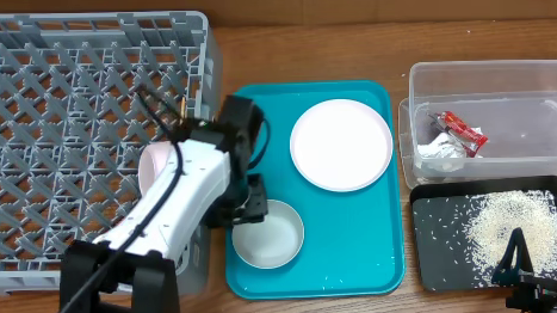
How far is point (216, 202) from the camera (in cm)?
73.9
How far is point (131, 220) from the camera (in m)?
0.50
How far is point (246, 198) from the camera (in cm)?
75.7
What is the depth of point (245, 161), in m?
0.65
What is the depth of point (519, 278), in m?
0.67
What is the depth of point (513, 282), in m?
0.69
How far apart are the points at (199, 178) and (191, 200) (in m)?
0.03
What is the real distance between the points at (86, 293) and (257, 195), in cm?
36.1
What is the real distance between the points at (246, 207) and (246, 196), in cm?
3.1
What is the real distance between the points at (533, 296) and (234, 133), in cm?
41.1
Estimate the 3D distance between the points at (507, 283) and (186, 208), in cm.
41.7
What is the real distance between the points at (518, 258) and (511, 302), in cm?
6.3
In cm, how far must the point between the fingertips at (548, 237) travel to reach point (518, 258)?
8.4
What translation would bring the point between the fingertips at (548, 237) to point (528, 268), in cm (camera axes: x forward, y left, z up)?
-6.2, 5.0, -3.6
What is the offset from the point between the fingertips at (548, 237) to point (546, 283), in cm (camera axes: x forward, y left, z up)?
-6.7, 3.0, -5.5
